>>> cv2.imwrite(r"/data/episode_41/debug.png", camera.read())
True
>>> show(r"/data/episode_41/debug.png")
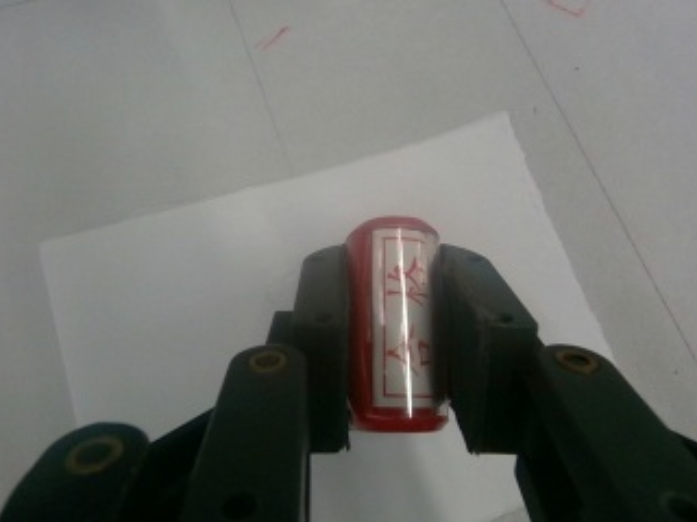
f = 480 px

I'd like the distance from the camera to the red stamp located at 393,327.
9 cm
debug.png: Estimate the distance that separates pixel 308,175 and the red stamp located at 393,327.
7 cm
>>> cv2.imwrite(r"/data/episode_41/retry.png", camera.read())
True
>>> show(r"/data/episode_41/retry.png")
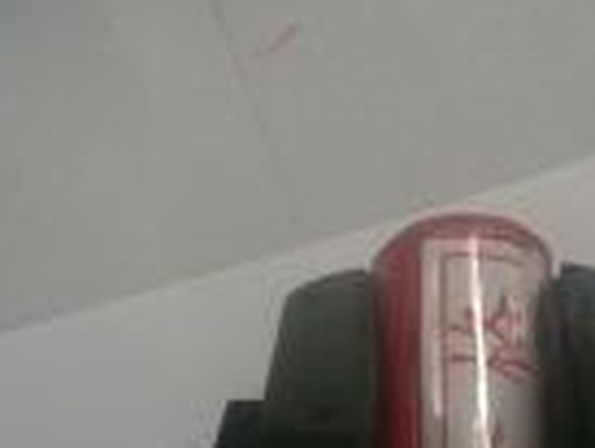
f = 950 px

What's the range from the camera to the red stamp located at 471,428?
9 cm
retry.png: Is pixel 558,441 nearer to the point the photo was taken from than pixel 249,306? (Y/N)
Y
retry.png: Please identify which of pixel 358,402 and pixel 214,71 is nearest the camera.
Pixel 358,402
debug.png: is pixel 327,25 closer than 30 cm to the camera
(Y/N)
Y
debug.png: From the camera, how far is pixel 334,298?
8 cm
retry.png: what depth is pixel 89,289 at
19 cm
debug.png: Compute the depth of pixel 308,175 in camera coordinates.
14 cm
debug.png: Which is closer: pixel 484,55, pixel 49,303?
Pixel 49,303
